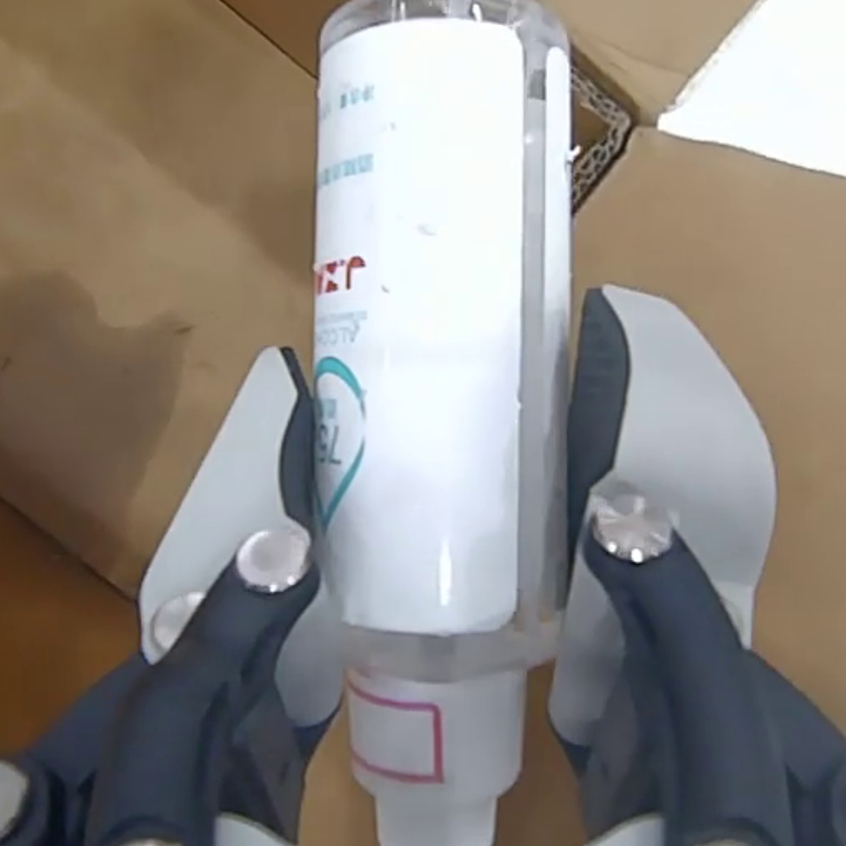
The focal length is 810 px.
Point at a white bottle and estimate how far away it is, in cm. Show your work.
Position in the image: (444, 127)
Edge pixels: (318, 428), (562, 433)
Apparent span = sqrt((562 - 318)^2 + (433 - 428)^2) = 244 px
True span: about 3.2 cm
Depth = focal length * true span / apparent span = 810 * 3.2 / 244 = 10.6 cm
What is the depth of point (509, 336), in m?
0.10
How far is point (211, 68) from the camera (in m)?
0.34
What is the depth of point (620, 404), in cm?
9.8
